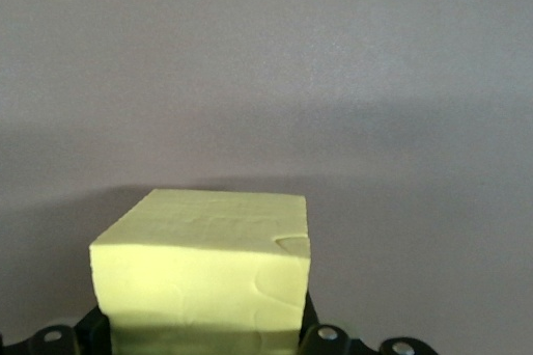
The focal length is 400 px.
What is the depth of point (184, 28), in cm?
20.7
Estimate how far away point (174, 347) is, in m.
0.117
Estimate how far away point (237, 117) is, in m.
0.219
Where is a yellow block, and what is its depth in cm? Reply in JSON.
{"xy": [200, 271], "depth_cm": 11.0}
